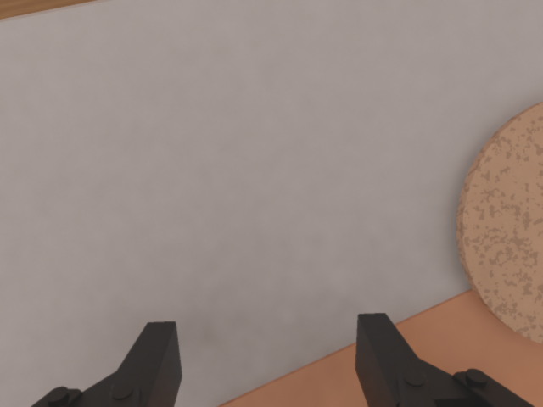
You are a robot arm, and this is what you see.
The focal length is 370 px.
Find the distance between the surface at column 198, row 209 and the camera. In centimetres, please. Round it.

13 cm

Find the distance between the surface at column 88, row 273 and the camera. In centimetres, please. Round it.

13 cm

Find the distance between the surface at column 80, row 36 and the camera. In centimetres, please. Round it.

12 cm

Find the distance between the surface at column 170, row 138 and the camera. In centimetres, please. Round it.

13 cm

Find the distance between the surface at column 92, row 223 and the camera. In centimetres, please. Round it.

13 cm

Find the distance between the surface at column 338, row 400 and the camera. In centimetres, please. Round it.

14 cm

